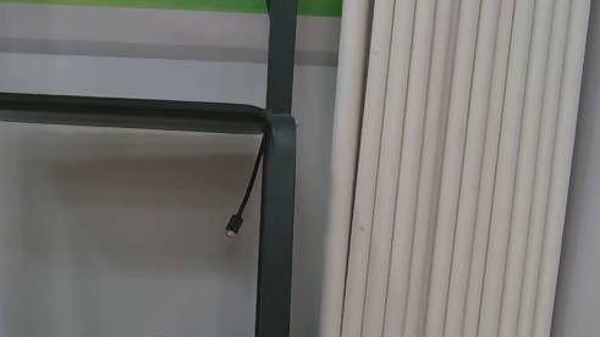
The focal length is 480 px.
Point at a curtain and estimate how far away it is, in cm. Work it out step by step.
Position in the image: (460, 160)
Edge pixels: (332, 171), (568, 200)
Size in the image = √((568 − 332)² + (200 − 171)²) = 238 px
Physical size ≈ 37.0 cm
Distance = focal length × physical size / size in the image = 480 × 37.0 / 238 = 74.6 cm
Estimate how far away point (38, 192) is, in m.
0.91
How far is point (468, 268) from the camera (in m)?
0.76
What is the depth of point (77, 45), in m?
0.86
